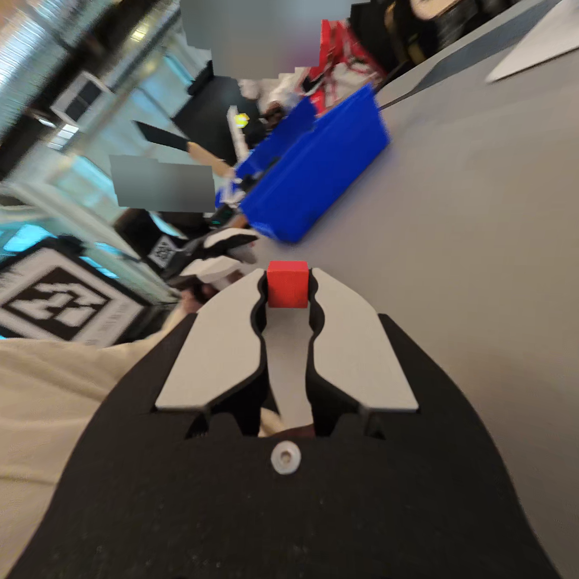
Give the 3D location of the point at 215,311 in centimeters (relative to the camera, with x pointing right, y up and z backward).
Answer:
(-2.9, -0.9, -9.4)

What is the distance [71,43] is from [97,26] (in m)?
1.46

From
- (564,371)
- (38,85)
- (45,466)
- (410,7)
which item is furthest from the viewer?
(38,85)

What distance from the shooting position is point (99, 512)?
0.138ft

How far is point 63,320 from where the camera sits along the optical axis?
577 mm

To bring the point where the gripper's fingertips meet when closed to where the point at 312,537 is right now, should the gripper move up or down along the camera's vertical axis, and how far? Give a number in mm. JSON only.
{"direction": "down", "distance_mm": 50}

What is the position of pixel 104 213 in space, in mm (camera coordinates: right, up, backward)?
(-3415, 1395, -4484)

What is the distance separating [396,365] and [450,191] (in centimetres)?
26.2

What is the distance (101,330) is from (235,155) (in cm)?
369.4

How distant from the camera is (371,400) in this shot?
0.06 metres

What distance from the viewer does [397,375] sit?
0.231 feet

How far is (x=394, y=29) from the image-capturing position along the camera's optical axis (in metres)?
1.13

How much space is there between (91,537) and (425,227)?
0.955ft

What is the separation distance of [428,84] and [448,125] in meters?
0.27

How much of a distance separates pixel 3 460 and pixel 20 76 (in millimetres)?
3711

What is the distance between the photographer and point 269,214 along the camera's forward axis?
41.5cm

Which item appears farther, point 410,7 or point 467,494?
point 410,7

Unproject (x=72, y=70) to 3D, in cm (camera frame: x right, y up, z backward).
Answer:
(-297.6, 300.5, -333.6)

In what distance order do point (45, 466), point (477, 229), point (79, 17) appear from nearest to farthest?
point (477, 229), point (45, 466), point (79, 17)

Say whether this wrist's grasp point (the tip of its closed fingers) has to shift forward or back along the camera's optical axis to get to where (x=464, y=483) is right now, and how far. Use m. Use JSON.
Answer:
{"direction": "back", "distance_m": 0.094}

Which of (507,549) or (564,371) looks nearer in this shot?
(507,549)

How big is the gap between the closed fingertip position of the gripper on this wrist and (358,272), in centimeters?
15.7

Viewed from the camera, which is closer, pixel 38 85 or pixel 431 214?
pixel 431 214

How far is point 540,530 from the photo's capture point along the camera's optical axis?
0.10 metres

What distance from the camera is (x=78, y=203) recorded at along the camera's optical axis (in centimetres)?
426.7

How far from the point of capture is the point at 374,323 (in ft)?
0.29

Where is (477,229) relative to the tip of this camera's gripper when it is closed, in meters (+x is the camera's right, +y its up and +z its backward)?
(0.159, 0.041, -0.061)
